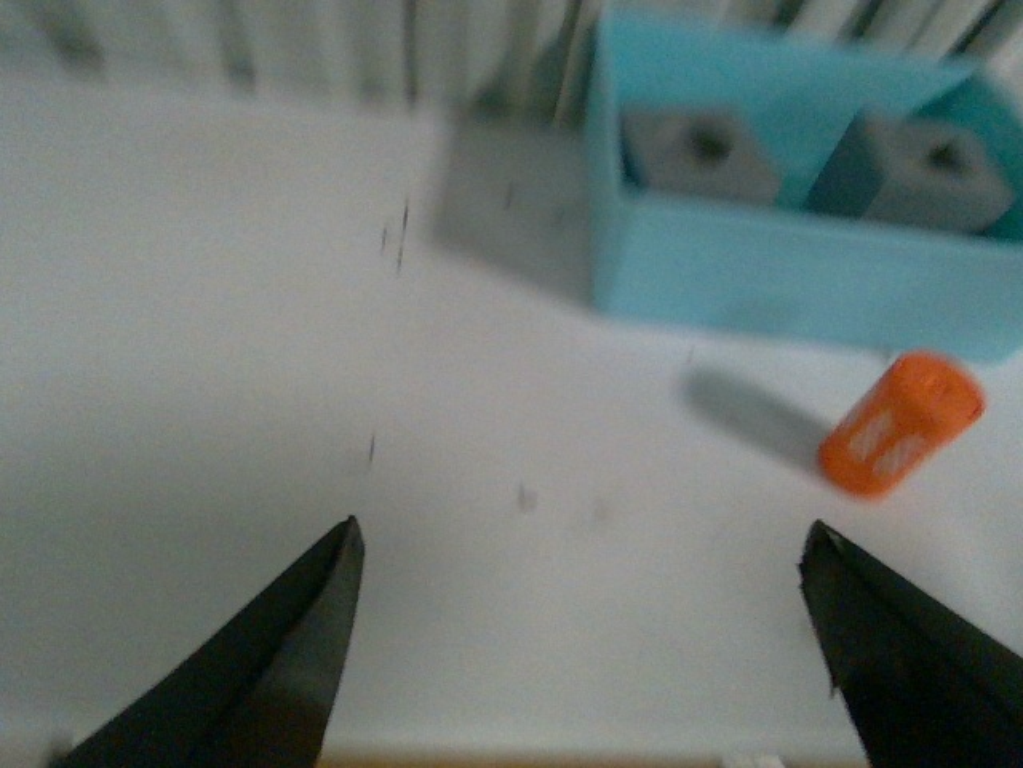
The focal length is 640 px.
Starting from the middle of the photo, should the arm slide right or left to avoid the orange cylinder at x=924, y=400? Answer in JSON.
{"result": "left"}

If this image were projected onto a see-through screen, is the orange cylinder at x=924, y=400 on the right or left for viewers behind the screen? Answer in JSON.
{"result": "left"}

